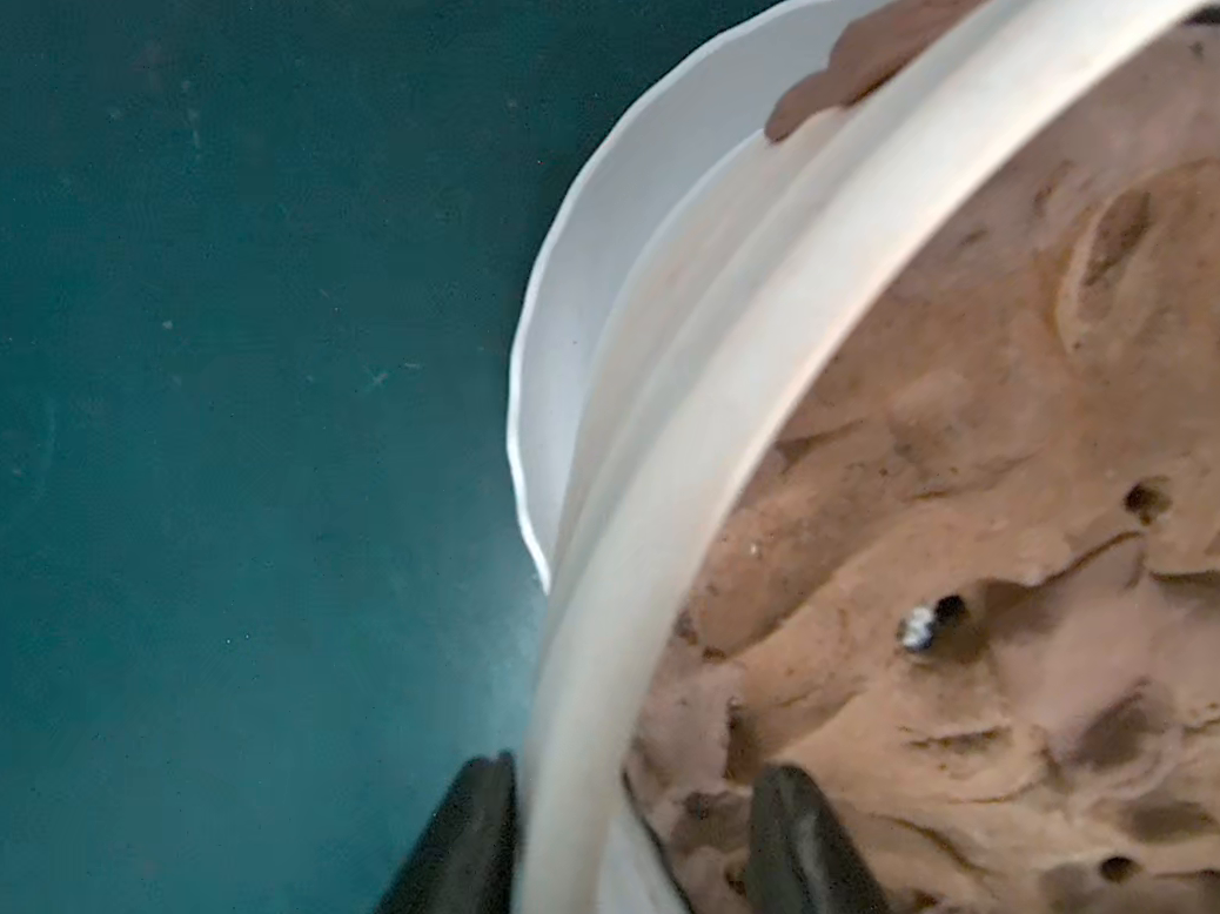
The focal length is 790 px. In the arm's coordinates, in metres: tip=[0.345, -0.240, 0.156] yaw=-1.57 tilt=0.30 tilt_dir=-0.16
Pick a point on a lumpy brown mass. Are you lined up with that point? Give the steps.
Lumpy brown mass: pixel (1180, 424)
Spot straight below the gripper: (619, 458)
Error right in the image ≈ 0.077 m
Error up in the image ≈ 0.039 m
Image right, in the arm's axes = (cos(yaw), sin(yaw)) = (cos(-1.57), sin(-1.57)) = (0.001, -1.000)
Image up, in the arm's axes = (-sin(yaw), cos(yaw)) = (1.000, 0.001)
Move = error right * image right + error up * image up = 0.077 * (0.001, -1.000) + 0.039 * (1.000, 0.001) = (0.039, -0.077) m
New position = tip + move = (0.345, -0.240) + (0.039, -0.077) = (0.384, -0.317) m
Length of the move = sqrt(0.039^2 + (-0.077)^2) = 0.086 m
Lined up (within 0.02 m)? 0.086 >= 0.02, so no
